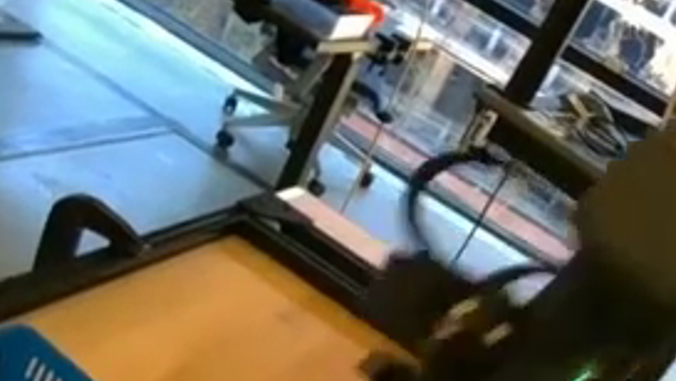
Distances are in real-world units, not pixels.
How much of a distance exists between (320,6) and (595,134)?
102.9cm

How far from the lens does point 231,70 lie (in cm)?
391.8

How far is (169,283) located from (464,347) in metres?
0.431

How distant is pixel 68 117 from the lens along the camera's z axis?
9.967 feet

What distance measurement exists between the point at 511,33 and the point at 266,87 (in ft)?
3.752

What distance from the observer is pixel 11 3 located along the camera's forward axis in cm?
380.3

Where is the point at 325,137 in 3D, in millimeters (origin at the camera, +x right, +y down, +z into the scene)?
(-29, -166, 2682)

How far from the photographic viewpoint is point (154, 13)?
407.1cm

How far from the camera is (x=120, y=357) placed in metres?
0.589

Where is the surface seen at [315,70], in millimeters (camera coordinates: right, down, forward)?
(-63, -407, 2898)

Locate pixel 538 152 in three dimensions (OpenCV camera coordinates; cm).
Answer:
(30.0, -5.7, 118.3)

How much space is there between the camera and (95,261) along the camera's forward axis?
2.176 feet

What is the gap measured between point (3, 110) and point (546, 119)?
7.212 ft

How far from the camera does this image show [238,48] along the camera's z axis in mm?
3879

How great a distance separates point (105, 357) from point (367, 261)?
0.332 m

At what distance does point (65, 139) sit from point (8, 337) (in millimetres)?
2523

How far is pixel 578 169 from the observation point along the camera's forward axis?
113.9 cm

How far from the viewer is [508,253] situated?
3.226m
